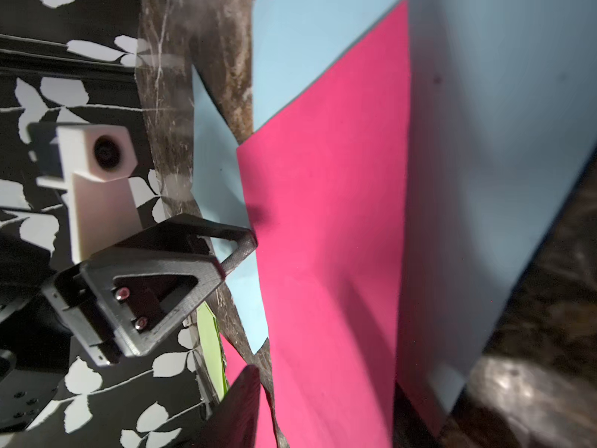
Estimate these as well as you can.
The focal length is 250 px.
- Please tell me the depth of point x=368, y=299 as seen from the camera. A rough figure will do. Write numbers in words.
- ten centimetres
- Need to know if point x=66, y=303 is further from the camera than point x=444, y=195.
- yes
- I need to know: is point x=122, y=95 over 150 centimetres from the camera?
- no
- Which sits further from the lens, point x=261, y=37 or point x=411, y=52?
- point x=261, y=37
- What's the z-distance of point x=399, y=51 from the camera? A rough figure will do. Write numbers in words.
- seven centimetres
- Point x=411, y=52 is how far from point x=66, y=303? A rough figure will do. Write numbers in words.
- twenty centimetres
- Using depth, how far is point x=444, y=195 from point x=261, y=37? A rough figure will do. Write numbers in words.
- twelve centimetres
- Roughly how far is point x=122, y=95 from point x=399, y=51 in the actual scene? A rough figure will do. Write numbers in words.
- seventy-seven centimetres
